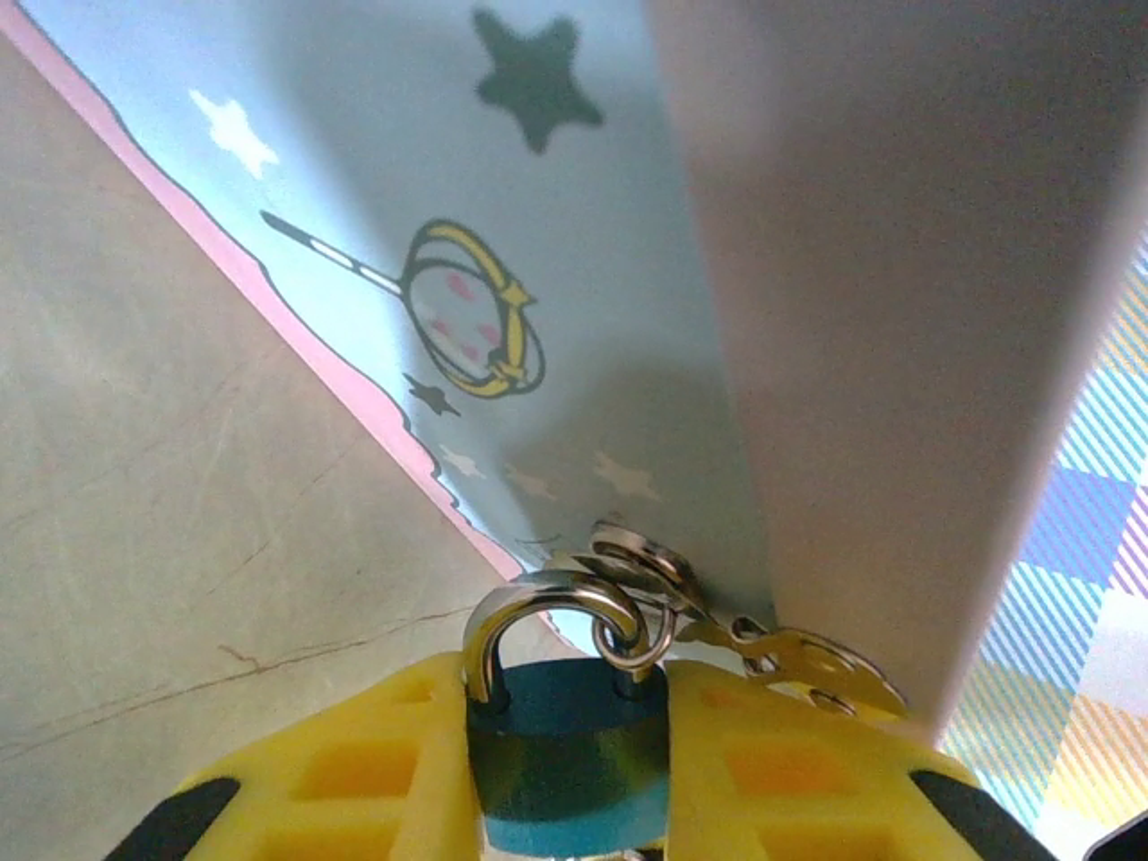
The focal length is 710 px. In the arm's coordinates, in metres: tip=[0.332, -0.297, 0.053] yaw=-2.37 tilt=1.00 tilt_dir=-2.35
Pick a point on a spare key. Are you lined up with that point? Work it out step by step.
Spare key: at (799, 650)
Spot straight below the gripper: (391, 612)
Error right in the picture ≈ 0.004 m
Error up in the picture ≈ 0.018 m (measured parallel to the ground, though from here the point appears below the landing spot)
Picture right, in the arm's axes = (cos(yaw), sin(yaw)) = (cos(-2.37), sin(-2.37)) = (-0.717, -0.697)
Picture up, in the arm's axes = (-sin(yaw), cos(yaw)) = (0.697, -0.717)
Move = error right * picture right + error up * picture up = 0.004 * (-0.717, -0.697) + 0.018 * (0.697, -0.717) = (0.010, -0.016) m
Target = tip + move = (0.332, -0.297) + (0.010, -0.016) = (0.342, -0.313) m
Length of the move = sqrt(0.010^2 + (-0.016)^2) = 0.019 m
Lined up (within 0.02 m)? 0.019 < 0.02, so yes
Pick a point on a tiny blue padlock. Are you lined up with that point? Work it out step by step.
Tiny blue padlock: at (565, 763)
Spot straight below the gripper: (391, 612)
Error right in the picture ≈ -0.014 m (measured parallel to the ground, though from here the point appears right of the landing spot)
Error up in the picture ≈ 0.008 m (measured parallel to the ground, though from here the point appears below the landing spot)
Picture right, in the arm's axes = (cos(yaw), sin(yaw)) = (cos(-2.37), sin(-2.37)) = (-0.717, -0.697)
Picture up, in the arm's axes = (-sin(yaw), cos(yaw)) = (0.697, -0.717)
Move = error right * picture right + error up * picture up = -0.014 * (-0.717, -0.697) + 0.008 * (0.697, -0.717) = (0.016, 0.004) m
Target = tip + move = (0.332, -0.297) + (0.016, 0.004) = (0.348, -0.293) m
Length of the move = sqrt(0.016^2 + 0.004^2) = 0.016 m
Lined up (within 0.02 m)? 0.016 < 0.02, so yes
